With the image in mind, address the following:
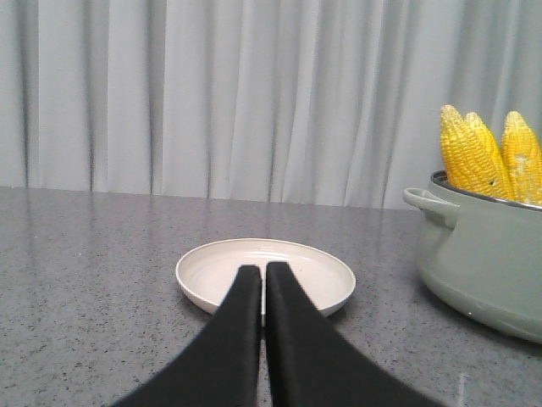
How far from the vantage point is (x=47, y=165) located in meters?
0.864

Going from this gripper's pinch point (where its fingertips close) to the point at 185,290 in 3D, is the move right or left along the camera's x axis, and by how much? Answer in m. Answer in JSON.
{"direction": "left", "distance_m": 0.072}

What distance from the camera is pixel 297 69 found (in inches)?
32.56

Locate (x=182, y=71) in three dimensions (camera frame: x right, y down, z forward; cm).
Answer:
(-15.2, -22.2, 82.1)

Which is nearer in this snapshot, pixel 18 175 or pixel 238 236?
pixel 238 236

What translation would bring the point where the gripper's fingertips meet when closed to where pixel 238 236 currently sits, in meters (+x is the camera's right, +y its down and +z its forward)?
(-0.035, 0.049, 0.531)

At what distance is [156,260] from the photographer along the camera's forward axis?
0.537 meters

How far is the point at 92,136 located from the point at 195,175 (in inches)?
8.85

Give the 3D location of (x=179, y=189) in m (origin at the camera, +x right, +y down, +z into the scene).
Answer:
(-0.170, 0.008, 0.877)

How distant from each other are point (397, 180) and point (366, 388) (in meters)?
0.857

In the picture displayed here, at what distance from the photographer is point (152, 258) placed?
54.6 cm

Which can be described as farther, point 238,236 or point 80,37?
point 80,37

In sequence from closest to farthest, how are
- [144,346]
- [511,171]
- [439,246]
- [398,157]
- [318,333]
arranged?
[318,333]
[144,346]
[439,246]
[511,171]
[398,157]

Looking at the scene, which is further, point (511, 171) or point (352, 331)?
point (511, 171)

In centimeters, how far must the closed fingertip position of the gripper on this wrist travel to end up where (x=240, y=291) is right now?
2.3

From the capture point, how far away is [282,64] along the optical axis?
2.765 ft

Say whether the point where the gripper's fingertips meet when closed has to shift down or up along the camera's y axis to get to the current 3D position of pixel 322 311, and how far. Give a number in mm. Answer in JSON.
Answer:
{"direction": "down", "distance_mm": 86}

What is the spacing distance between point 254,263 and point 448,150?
0.841 feet

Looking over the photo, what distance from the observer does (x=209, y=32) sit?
0.828 metres

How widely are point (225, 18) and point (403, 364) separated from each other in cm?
69.2

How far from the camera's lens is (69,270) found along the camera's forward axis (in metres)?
0.500

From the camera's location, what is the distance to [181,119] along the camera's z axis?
84.1cm

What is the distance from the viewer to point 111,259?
53.6cm

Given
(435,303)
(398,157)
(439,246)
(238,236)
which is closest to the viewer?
(439,246)

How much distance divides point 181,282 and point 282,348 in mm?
356

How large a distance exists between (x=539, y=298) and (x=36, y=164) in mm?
876

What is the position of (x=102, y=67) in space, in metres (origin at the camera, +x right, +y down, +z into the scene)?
(-0.315, -0.235, 0.840)
